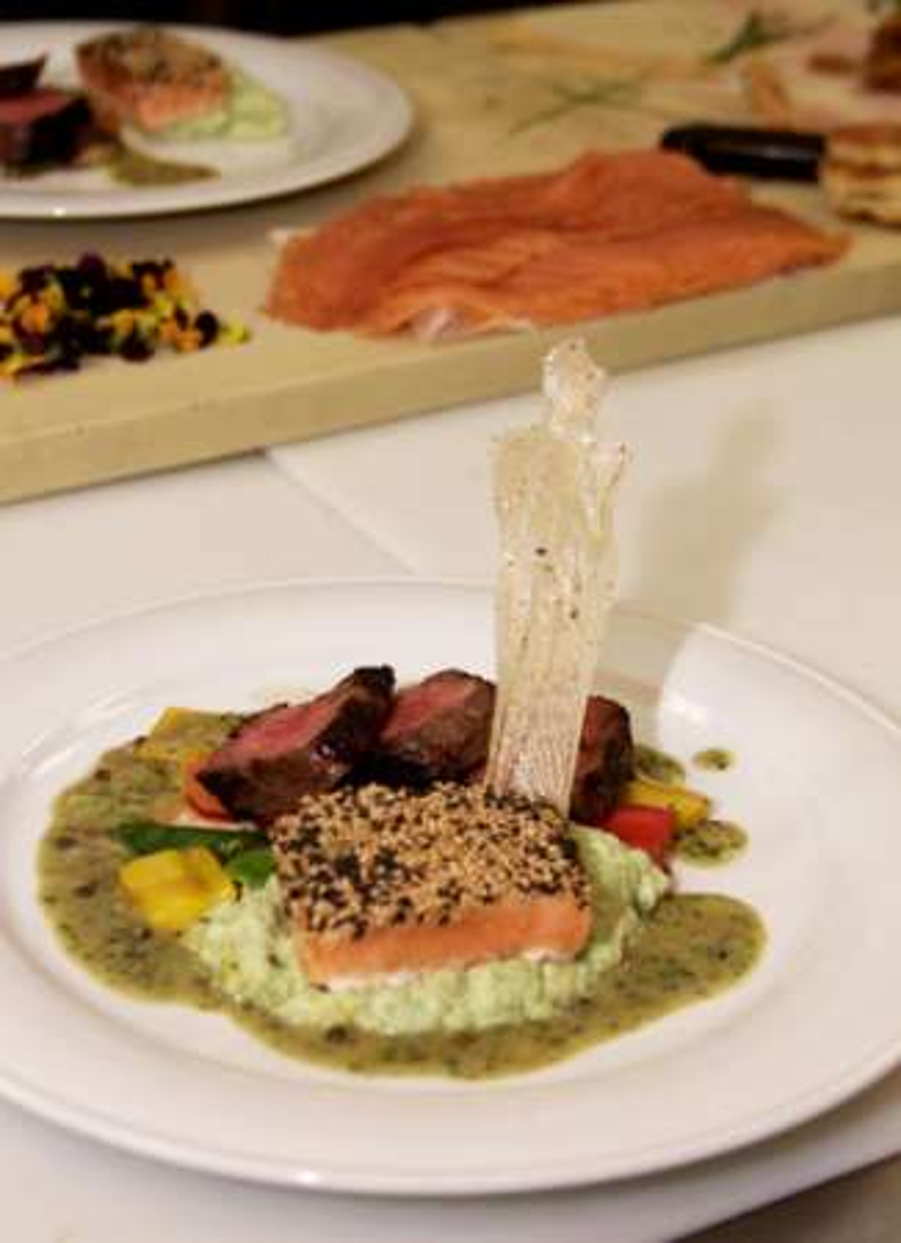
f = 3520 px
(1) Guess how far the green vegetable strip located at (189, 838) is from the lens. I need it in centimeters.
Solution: Roughly 95.6 centimeters
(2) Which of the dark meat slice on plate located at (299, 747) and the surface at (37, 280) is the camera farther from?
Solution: The surface at (37, 280)
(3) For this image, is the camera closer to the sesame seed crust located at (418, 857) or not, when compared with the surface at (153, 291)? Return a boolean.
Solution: True
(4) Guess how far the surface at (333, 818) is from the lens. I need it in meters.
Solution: Roughly 0.923 meters
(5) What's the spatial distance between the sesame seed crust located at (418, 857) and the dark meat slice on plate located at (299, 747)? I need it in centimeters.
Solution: Roughly 6.6 centimeters
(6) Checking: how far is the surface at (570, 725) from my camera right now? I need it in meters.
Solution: Roughly 0.958 meters
